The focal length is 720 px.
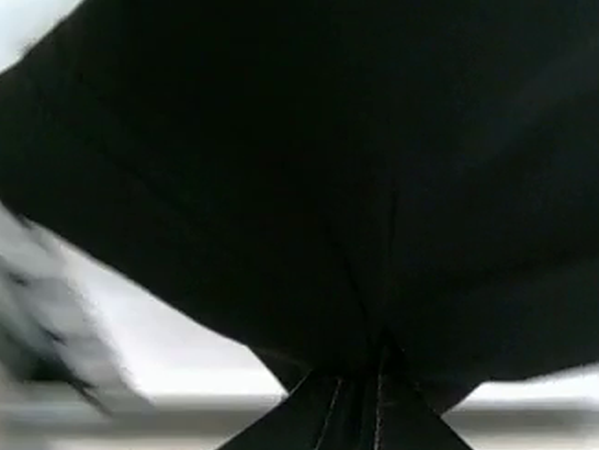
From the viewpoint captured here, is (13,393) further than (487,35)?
Yes

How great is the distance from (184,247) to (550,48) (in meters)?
0.09

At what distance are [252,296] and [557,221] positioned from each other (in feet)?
0.23

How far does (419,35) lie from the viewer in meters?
0.13

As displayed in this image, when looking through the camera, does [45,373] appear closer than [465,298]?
No

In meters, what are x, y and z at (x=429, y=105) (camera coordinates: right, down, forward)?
(0.025, -0.023, 0.137)

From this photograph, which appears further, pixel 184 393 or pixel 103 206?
pixel 184 393

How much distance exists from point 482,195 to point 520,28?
3.7 centimetres

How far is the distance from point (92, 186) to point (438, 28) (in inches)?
3.15

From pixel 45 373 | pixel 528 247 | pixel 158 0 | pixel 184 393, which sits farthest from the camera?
pixel 45 373

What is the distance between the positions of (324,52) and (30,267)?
0.370 feet

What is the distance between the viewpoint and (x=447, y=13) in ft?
0.41

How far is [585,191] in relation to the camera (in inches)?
5.82

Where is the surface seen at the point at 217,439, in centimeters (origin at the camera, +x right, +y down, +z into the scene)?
(-2.6, 6.9, 23.3)

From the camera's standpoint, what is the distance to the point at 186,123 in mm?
144

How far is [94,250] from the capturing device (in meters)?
0.17

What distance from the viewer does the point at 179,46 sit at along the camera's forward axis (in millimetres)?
131

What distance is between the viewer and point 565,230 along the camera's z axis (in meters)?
0.15

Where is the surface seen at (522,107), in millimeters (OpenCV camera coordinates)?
(43, -23, 136)

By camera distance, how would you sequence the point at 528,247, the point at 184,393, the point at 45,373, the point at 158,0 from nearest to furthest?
the point at 158,0 → the point at 528,247 → the point at 184,393 → the point at 45,373

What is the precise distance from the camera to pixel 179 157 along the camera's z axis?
0.491 feet

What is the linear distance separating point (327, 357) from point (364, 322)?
18 mm

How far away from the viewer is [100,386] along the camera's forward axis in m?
0.25
